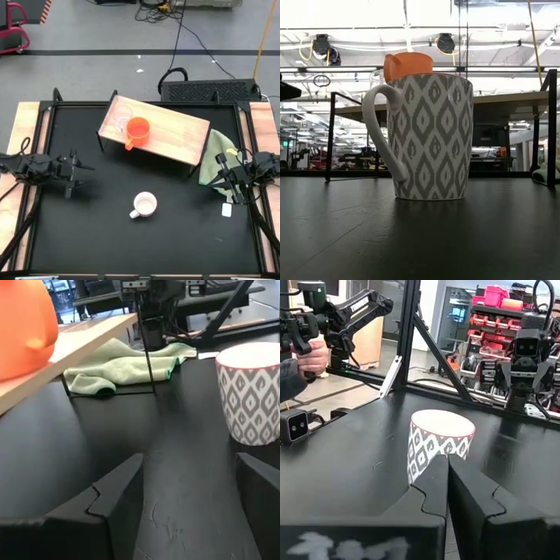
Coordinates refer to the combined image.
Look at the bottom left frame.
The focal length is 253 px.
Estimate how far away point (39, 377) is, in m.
0.226
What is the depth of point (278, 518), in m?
0.073
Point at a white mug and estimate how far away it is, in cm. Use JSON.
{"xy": [260, 393], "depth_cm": 26.0}
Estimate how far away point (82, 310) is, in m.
1.157
